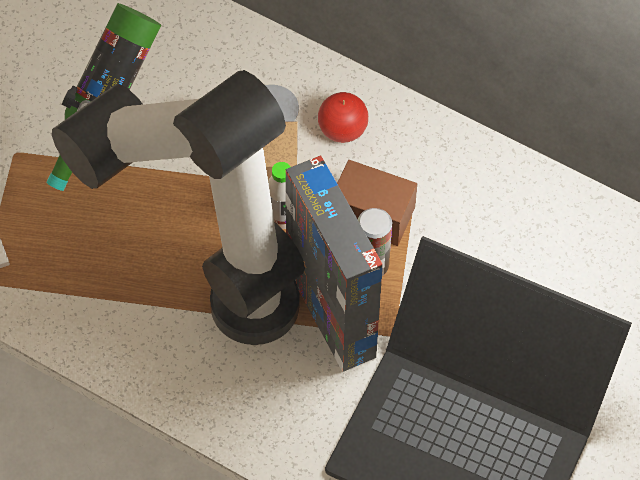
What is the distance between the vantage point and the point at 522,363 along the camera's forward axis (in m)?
3.18

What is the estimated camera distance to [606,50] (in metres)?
3.42

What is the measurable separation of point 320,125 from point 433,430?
1.816ft

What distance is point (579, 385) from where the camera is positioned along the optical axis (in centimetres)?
316.0

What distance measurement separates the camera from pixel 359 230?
9.984 ft

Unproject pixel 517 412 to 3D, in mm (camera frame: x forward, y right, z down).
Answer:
(3209, 297, 260)

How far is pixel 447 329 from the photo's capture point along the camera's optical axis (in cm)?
320.6

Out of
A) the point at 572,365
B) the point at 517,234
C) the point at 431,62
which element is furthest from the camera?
the point at 431,62

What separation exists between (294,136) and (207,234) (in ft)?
0.68

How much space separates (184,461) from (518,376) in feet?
2.83

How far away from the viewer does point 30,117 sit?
348.5cm

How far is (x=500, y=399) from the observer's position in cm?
322.0

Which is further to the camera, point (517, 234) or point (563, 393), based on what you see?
point (517, 234)

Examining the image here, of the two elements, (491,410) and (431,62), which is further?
(431,62)

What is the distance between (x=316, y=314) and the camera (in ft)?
10.73

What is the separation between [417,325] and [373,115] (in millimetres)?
433

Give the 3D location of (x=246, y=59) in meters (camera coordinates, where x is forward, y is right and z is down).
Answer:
(3.547, -0.122, -0.300)
